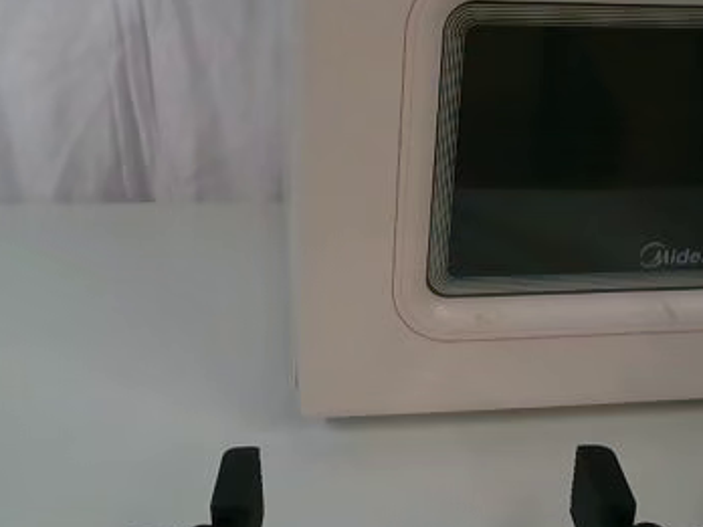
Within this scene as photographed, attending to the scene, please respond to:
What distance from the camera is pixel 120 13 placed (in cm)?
63.3

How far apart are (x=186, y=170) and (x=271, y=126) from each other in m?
0.084

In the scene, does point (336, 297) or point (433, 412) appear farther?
point (433, 412)

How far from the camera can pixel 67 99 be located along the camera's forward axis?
2.170ft

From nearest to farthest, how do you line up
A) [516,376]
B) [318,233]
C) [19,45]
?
[318,233]
[516,376]
[19,45]

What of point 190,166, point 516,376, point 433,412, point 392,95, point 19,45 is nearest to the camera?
point 392,95

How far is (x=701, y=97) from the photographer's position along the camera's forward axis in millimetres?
316

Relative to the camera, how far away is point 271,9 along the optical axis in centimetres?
64.1

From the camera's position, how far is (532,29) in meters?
0.293

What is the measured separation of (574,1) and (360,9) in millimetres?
79

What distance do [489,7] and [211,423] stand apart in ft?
0.759

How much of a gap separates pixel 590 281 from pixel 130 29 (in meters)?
0.450

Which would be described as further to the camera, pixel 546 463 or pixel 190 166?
pixel 190 166

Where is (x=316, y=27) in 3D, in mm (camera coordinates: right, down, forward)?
(-13, -85, 283)

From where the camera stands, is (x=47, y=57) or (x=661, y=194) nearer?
(x=661, y=194)

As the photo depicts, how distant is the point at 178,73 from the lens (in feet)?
2.162

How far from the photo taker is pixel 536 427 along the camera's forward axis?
38.4 centimetres

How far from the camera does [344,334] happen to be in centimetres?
34.4

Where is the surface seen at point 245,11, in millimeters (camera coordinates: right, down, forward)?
(-86, -206, 640)

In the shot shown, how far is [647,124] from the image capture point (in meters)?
0.319

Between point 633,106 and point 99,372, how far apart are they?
0.963 ft

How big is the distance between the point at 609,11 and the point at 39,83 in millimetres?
510

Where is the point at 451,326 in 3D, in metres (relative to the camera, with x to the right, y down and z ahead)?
(0.043, 0.026, 0.347)
